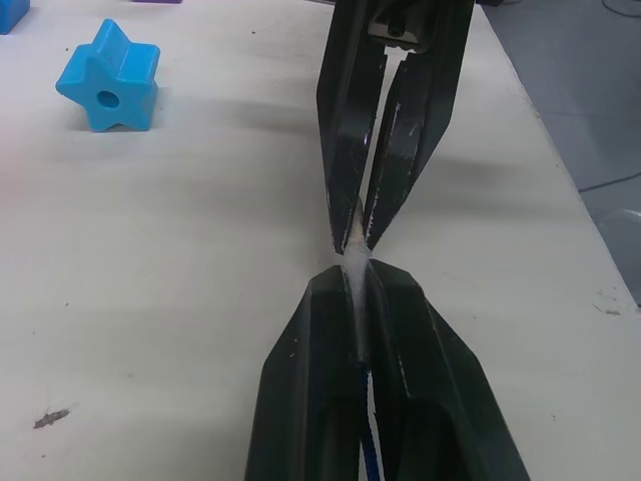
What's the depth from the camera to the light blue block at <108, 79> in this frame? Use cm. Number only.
14.0
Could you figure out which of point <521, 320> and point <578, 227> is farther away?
point <578, 227>
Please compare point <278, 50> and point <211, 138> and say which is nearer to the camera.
point <211, 138>
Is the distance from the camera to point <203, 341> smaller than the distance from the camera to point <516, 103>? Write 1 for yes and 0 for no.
1
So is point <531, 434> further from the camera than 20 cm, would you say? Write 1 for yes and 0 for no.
0
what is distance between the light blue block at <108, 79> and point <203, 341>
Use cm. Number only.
10.1
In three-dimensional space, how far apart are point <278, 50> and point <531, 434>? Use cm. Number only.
19.7
